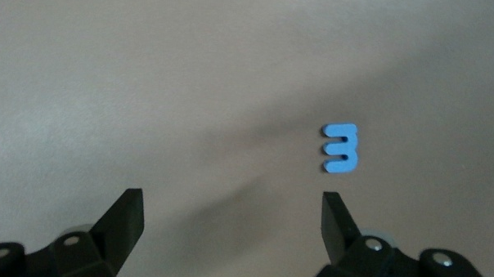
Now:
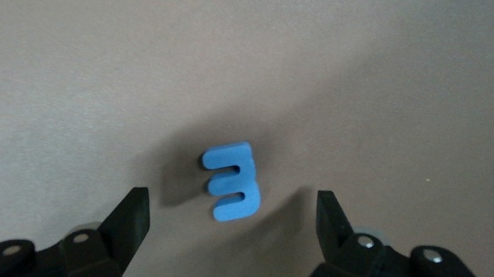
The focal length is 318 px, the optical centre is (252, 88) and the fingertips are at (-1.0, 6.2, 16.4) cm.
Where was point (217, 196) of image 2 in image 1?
[330, 155]
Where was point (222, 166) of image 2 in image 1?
[336, 135]
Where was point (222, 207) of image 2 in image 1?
[332, 163]
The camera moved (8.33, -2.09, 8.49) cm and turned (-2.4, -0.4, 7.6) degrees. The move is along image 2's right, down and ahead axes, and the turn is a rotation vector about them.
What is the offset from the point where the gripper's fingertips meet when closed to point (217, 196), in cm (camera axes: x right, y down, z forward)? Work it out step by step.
Match in image 1: (330, 155)
Lens distortion: small
Without the rotation = (330, 155) rotated by (2.4, 0.4, -7.6) degrees = (339, 130)
Shift in x = 339 − 217 = 122 px
Pixels from centre = 339 − 252 = 87 px
Depth = (focal length × move right − pixels from centre × move ahead) ÷ shift = (318 × 8.33 − 87 × 8.49) ÷ 122 = (2648.94 − 738.63) ÷ 122 = 1910.31 ÷ 122 = 15.7 cm
Right of the camera = (x − centre x) × depth ÷ focal length = (217 − 252) × 15.7 ÷ 318 = -1.7 cm
Down from the camera = (y − centre y) × depth ÷ focal length = (196 − 88) × 15.7 ÷ 318 = 5.3 cm
From the fingertips = (right, down, depth) − fingertips = (-1.7, 5.3, 15.7) − (-1.0, 6.2, 16.4) = (-0.7, -0.9, -0.7) cm
Between the fingers? yes
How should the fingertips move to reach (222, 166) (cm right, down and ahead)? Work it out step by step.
Match in image 1: (336, 135)
Lens distortion: small
Without the rotation = (336, 135) rotated by (2.4, 0.4, -7.6) degrees = (343, 110)
Shift in x = 343 − 222 = 121 px
Pixels from centre = 343 − 252 = 91 px
Depth = (focal length × move right − pixels from centre × move ahead) ÷ shift = (318 × 8.33 − 91 × 8.49) ÷ 121 = (2648.94 − 772.59) ÷ 121 = 1876.35 ÷ 121 = 15.5 cm
Right of the camera = (x − centre x) × depth ÷ focal length = (222 − 252) × 15.5 ÷ 318 = -1.5 cm
Down from the camera = (y − centre y) × depth ÷ focal length = (166 − 88) × 15.5 ÷ 318 = 3.8 cm
From the fingertips = (right, down, depth) − fingertips = (-1.5, 3.8, 15.5) − (-1.0, 6.2, 16.4) = (-0.5, -2.4, -0.9) cm
Between the fingers? no
